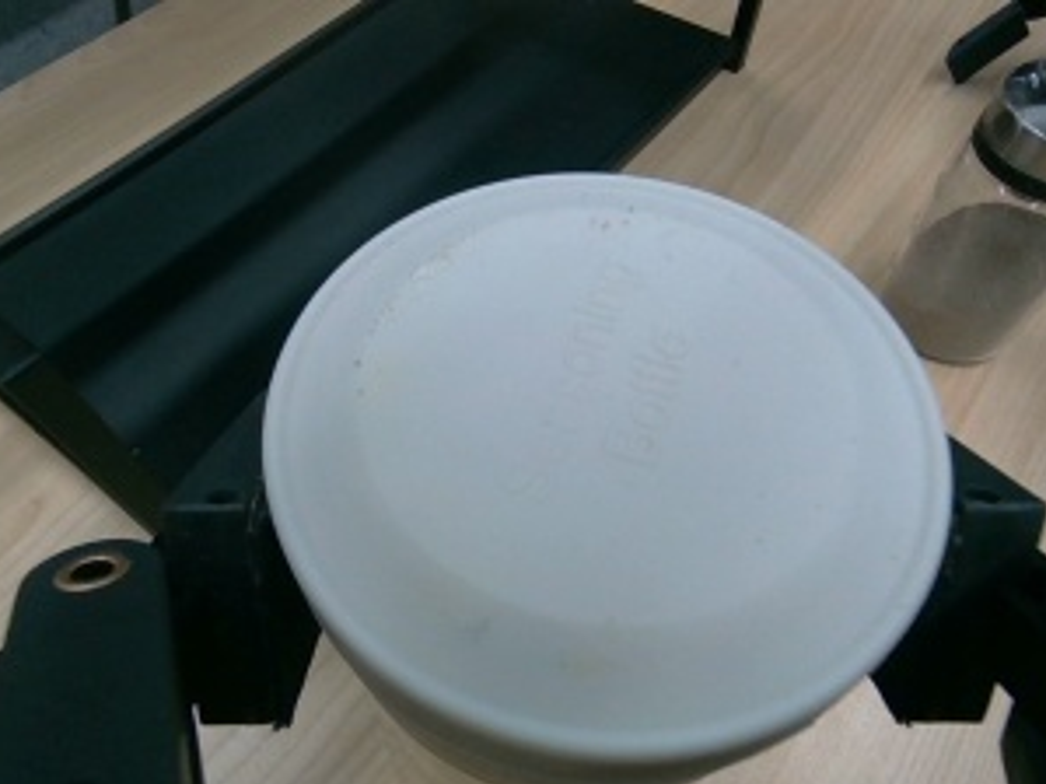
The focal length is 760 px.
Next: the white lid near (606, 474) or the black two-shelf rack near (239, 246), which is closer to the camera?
the white lid
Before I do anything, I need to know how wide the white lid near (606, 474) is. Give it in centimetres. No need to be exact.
7 cm
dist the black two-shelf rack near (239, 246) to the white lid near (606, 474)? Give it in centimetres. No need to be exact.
33 cm
